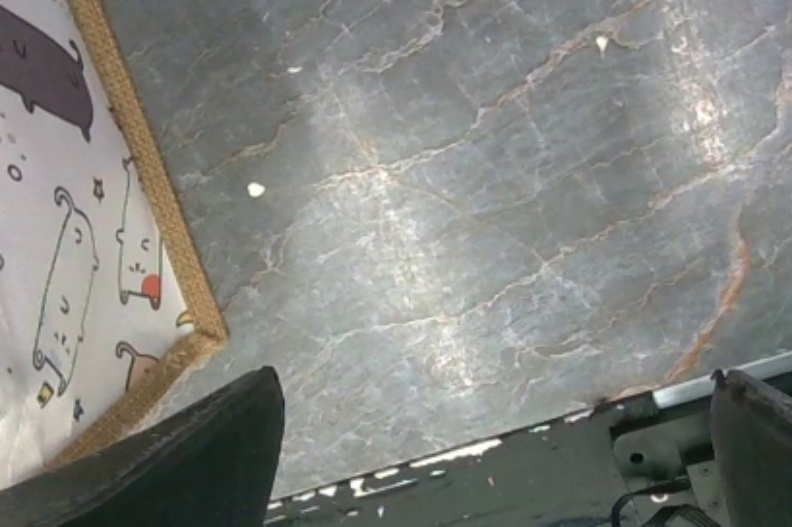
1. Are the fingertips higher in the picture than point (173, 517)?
Yes.
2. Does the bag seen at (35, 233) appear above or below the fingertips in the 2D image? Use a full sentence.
The bag seen at (35, 233) appears above the fingertips in the 2D image.
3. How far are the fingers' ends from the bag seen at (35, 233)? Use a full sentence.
From the fingertips, the distance to the bag comes to 18.6cm.
